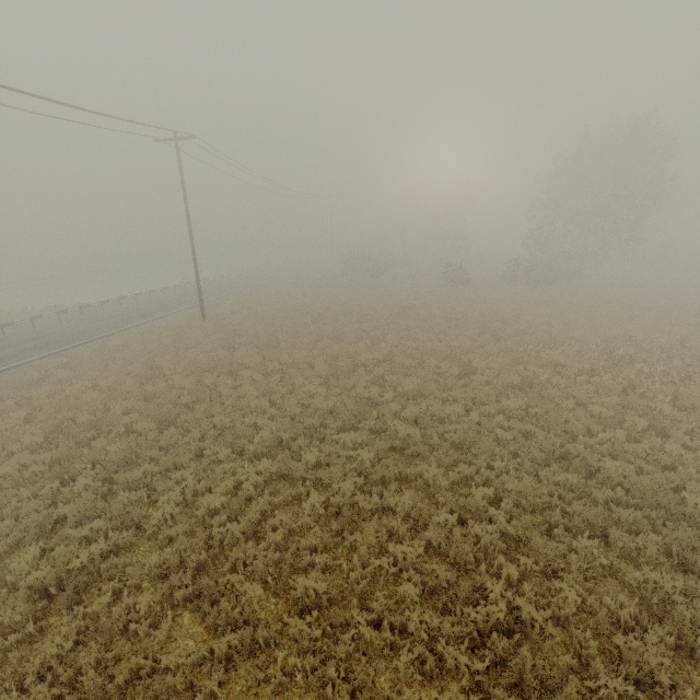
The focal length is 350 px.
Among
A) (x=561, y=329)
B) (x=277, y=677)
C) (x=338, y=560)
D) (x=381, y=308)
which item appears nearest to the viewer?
(x=277, y=677)

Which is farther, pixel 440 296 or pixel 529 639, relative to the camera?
pixel 440 296

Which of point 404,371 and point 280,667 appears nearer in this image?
point 280,667

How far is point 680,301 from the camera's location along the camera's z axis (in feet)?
84.9

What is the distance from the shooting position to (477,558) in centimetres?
667

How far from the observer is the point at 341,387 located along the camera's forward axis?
14.0m

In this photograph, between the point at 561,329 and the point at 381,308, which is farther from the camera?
the point at 381,308

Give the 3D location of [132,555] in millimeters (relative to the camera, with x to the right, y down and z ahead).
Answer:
(-4458, 4211, 7188)

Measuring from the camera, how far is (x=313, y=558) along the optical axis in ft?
22.0

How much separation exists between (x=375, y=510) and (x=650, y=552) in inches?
204

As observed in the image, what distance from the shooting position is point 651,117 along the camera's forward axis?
32344mm

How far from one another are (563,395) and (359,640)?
36.1ft

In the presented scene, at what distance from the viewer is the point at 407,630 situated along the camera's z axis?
18.2 feet

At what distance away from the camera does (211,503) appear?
7.94 m

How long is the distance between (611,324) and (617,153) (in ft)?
72.8

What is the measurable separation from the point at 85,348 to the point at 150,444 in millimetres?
14353

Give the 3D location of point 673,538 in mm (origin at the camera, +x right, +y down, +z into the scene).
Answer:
(6093, 3557, 6598)

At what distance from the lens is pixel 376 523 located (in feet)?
24.5

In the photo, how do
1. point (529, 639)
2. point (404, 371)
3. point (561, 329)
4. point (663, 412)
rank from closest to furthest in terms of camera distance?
point (529, 639) → point (663, 412) → point (404, 371) → point (561, 329)

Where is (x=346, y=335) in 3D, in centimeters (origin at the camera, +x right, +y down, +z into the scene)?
(-22, -84, 1991)

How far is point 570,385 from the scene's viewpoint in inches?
526

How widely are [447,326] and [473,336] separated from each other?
8.33ft
